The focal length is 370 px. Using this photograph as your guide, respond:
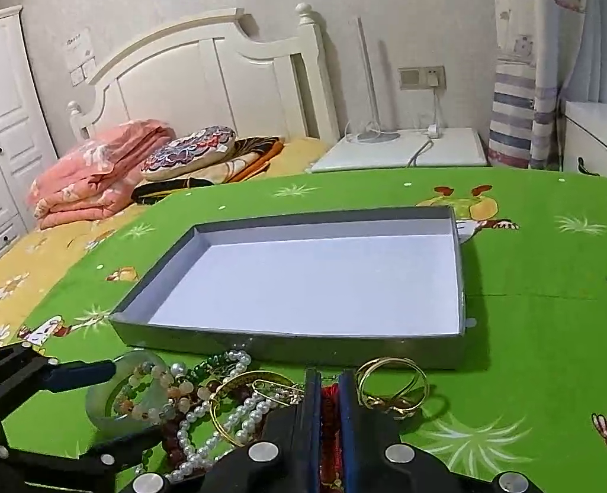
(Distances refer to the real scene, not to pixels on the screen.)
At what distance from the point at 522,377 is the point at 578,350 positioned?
0.169 feet

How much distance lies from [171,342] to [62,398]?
0.134 m

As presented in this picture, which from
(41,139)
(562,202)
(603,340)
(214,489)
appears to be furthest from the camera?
(41,139)

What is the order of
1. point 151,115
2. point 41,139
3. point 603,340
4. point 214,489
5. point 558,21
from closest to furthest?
point 214,489
point 603,340
point 558,21
point 151,115
point 41,139

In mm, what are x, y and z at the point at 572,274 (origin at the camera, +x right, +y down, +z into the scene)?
(230, 17, 251)

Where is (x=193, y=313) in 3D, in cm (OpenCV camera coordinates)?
(-10.2, 6.0, 32.4)

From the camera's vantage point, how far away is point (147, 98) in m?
1.602

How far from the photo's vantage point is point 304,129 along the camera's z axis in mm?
1448

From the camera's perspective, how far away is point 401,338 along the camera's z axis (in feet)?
0.675

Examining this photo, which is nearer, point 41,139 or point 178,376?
point 178,376

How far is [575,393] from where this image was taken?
163mm

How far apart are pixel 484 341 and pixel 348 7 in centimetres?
135.1

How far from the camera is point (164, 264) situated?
376 mm

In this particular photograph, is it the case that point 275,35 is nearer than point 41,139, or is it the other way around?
point 275,35

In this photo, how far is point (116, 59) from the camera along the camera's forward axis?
4.985 feet

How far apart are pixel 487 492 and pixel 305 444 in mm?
43

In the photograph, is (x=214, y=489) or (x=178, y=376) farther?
(x=178, y=376)

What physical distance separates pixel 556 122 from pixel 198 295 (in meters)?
0.854

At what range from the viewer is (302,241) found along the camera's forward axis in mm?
390

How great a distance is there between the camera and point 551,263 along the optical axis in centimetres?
27.0

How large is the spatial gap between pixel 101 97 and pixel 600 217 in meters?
2.160

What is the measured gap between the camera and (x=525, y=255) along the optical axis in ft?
0.946

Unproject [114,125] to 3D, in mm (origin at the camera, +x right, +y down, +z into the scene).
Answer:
(-1043, -694, 1760)
